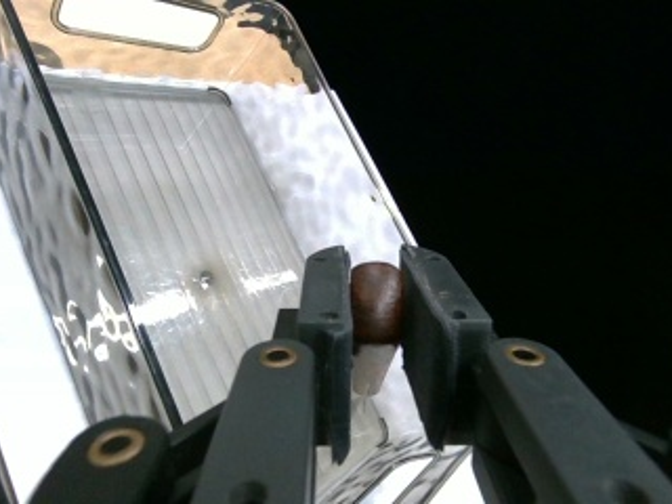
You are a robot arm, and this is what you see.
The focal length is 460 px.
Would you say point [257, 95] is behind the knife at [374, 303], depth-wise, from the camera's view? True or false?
True.

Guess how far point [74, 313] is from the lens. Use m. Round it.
0.16 m.

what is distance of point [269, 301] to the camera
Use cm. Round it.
26 cm.

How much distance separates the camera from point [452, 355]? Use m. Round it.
0.08 m.

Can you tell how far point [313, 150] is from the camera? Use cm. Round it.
28 cm.

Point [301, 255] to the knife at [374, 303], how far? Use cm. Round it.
20 cm.

